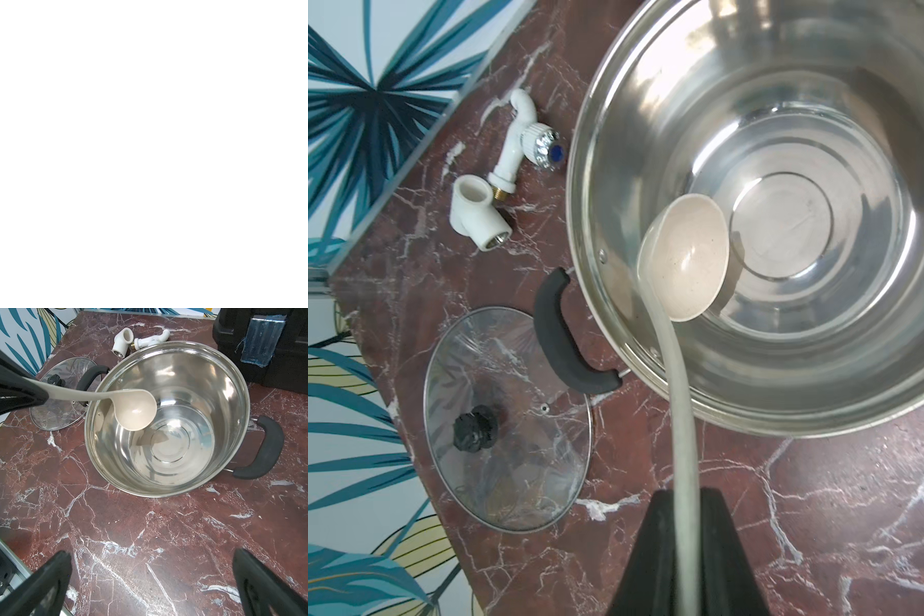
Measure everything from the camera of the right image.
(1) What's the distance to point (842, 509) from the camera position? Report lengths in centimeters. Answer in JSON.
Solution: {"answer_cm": 26.0}
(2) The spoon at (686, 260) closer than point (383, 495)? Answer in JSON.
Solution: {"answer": true}
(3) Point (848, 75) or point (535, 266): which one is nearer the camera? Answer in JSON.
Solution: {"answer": "point (848, 75)"}
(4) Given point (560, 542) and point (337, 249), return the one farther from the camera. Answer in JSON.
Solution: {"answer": "point (337, 249)"}
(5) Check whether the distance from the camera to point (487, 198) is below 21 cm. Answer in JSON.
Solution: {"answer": false}
